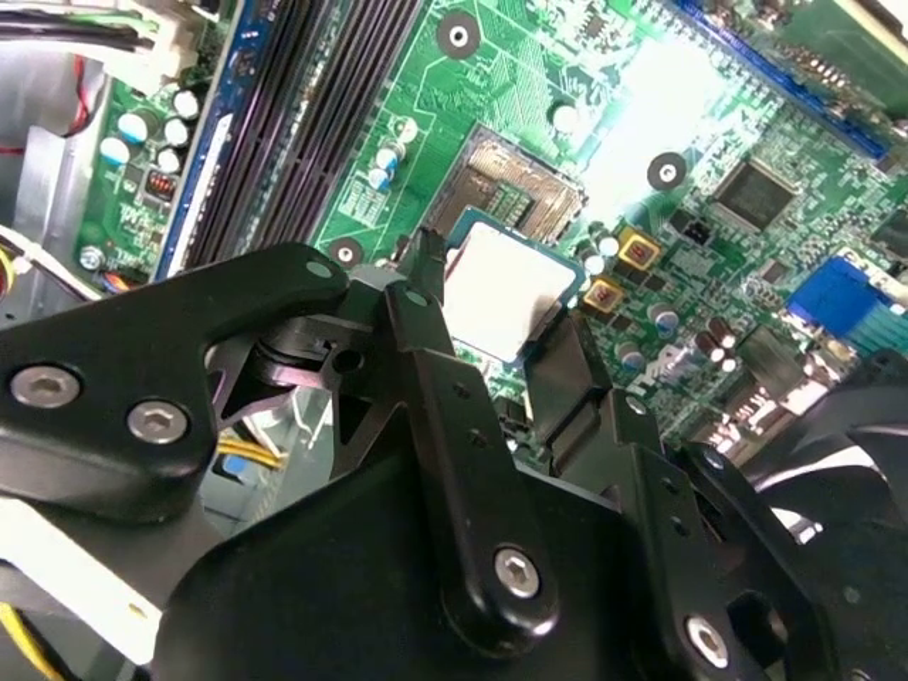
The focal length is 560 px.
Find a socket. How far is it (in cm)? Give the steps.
Location: (524, 183)
Endpoints: (447, 172), (561, 237)
Size in pixels = sqrt((561 - 447)^2 + (237 - 172)^2) = 131 px
True size ≈ 4.2 cm
Distance from the camera = focal length * true size / size in pixels = 560 * 4.2 / 131 = 18.0 cm
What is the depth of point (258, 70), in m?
0.152
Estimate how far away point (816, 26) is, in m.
0.102
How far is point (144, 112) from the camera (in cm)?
15.9
